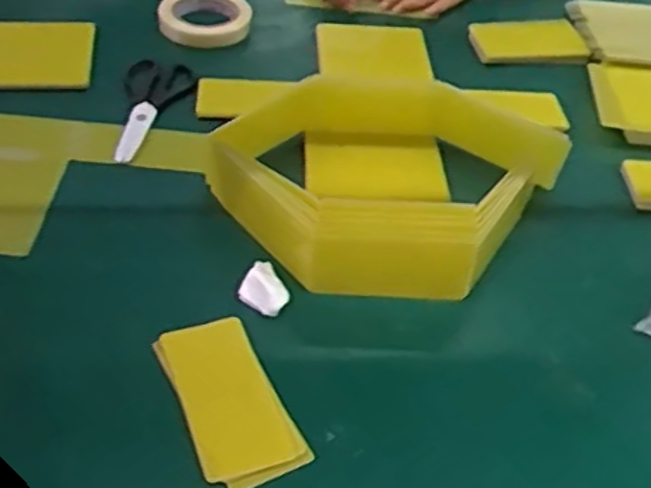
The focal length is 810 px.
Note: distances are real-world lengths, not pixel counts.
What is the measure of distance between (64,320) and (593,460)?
0.43 meters

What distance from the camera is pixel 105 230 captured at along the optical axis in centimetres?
74.0

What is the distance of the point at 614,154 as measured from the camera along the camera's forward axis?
0.89 m

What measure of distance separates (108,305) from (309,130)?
287 millimetres

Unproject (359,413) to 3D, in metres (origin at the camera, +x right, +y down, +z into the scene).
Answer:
(0.026, 0.129, 0.617)

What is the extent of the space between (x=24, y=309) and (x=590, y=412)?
18.62 inches

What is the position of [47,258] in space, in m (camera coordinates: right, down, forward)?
(-0.247, 0.013, 0.710)

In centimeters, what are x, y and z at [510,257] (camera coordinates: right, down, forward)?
(17.0, 1.2, 75.4)

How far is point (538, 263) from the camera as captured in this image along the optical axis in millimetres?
754

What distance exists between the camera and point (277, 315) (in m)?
0.67

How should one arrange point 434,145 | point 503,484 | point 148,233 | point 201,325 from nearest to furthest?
1. point 503,484
2. point 201,325
3. point 148,233
4. point 434,145

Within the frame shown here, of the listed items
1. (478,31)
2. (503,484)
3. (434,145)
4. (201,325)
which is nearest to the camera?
(503,484)

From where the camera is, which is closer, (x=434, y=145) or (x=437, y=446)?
(x=437, y=446)

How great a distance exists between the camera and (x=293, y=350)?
0.65 m

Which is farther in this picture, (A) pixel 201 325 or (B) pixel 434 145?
(B) pixel 434 145

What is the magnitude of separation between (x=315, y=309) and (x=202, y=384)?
0.12 meters

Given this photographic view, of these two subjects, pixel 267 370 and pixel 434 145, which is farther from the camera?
pixel 434 145

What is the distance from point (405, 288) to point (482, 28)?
482mm

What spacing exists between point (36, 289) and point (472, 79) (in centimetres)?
57.1

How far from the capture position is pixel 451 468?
0.60 meters

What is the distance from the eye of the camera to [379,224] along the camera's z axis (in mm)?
664

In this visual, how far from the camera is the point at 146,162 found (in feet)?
2.63

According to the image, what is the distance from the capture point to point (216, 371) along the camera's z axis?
2.012ft
